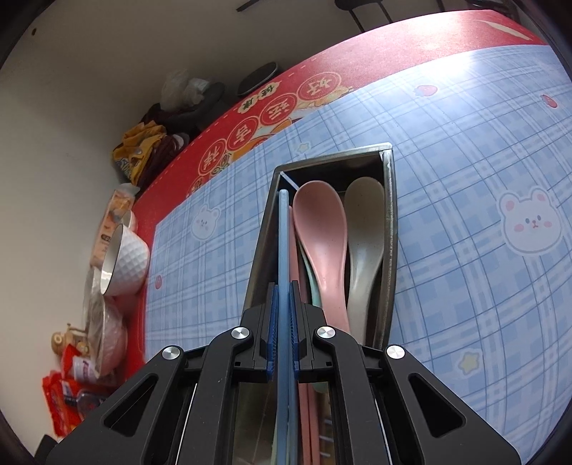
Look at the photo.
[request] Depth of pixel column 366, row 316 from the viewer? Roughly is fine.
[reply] Measured from the camera, pixel column 366, row 316 is 0.12m away.
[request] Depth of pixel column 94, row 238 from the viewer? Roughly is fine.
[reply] Measured from the camera, pixel column 94, row 238 is 0.58m away.
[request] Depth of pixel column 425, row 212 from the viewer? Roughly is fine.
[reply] Measured from the camera, pixel column 425, row 212 is 0.13m away.
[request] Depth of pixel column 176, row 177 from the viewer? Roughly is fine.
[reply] Measured from the camera, pixel column 176, row 177 is 0.44m away.
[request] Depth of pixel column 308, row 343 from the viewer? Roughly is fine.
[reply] Measured from the camera, pixel column 308, row 343 is 0.08m away.
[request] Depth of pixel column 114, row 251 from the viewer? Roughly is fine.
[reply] Measured from the camera, pixel column 114, row 251 is 0.39m away.
